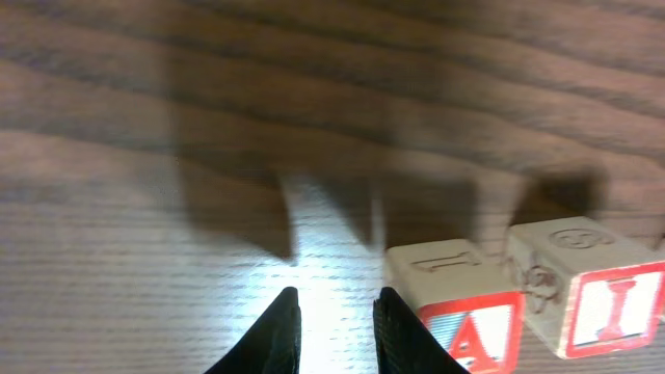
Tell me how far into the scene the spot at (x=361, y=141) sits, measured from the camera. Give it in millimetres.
Roughly 99 millimeters.
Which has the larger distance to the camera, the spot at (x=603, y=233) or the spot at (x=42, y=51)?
The spot at (x=603, y=233).
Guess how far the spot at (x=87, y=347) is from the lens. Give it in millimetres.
Roughly 107 millimeters.
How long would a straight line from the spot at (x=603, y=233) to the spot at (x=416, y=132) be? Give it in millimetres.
Roughly 69 millimeters.
